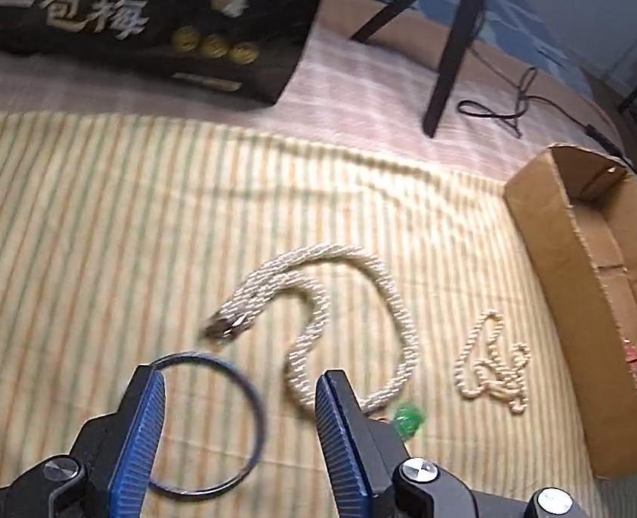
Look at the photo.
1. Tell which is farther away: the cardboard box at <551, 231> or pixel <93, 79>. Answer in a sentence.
From the camera's viewpoint, the farther of the cardboard box at <551, 231> and pixel <93, 79> is the cardboard box at <551, 231>.
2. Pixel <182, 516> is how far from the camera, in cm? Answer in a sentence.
The distance between the camera and pixel <182, 516> comes out to 18.0 centimeters.
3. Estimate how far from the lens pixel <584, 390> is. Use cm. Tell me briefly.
Pixel <584, 390> appears at a camera distance of 29.8 centimeters.
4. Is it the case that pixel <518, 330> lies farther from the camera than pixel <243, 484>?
yes
